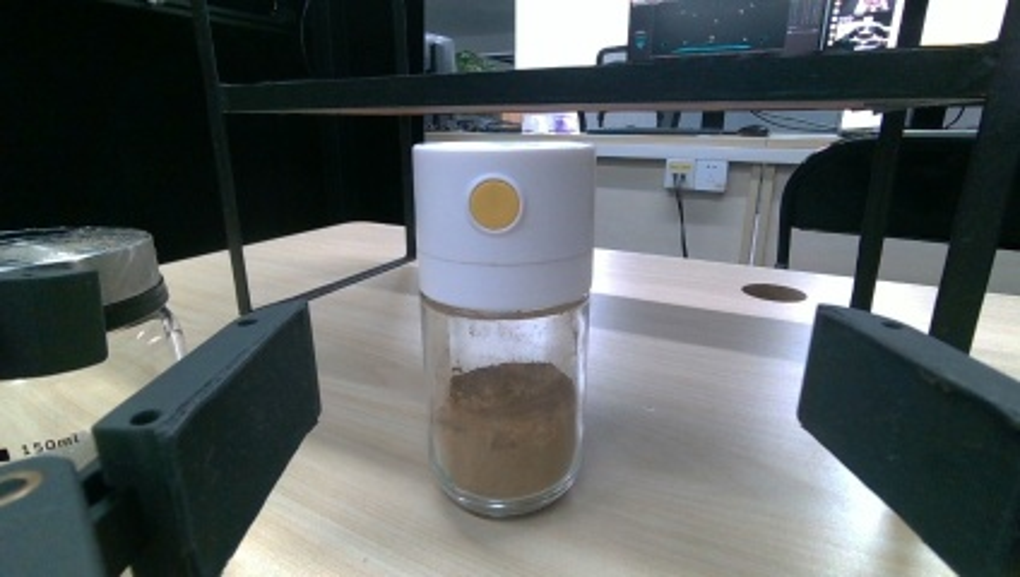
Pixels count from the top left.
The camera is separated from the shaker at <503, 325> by 16.6 centimetres.
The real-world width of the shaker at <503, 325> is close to 5.7 centimetres.
